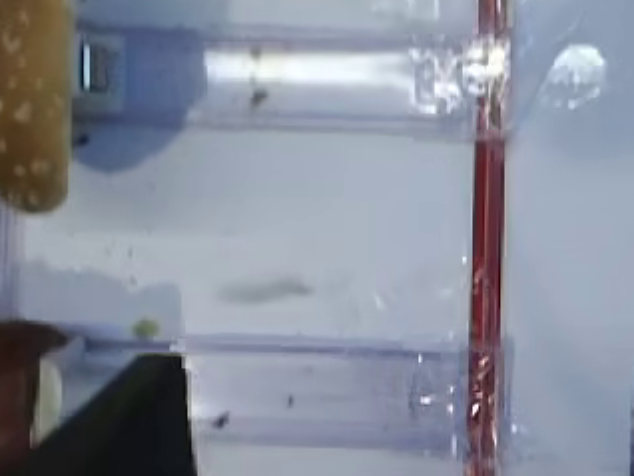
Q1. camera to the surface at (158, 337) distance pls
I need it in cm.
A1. 34.1 centimetres

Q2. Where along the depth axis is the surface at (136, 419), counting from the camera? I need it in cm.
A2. 10.4 centimetres

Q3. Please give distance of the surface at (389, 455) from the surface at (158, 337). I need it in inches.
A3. 3.5 inches

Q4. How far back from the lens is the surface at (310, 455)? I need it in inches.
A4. 13.3 inches

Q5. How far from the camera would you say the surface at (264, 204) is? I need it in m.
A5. 0.335 metres

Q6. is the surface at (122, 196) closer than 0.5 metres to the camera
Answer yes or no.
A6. yes

